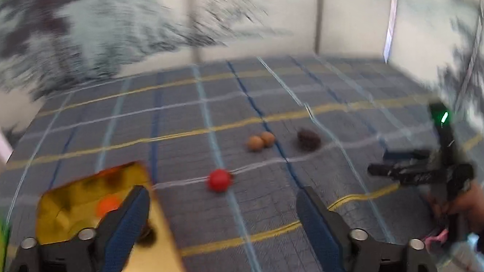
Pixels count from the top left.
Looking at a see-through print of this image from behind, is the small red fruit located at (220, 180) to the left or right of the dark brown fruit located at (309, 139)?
right
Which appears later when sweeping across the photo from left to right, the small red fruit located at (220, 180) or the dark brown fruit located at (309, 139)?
the dark brown fruit
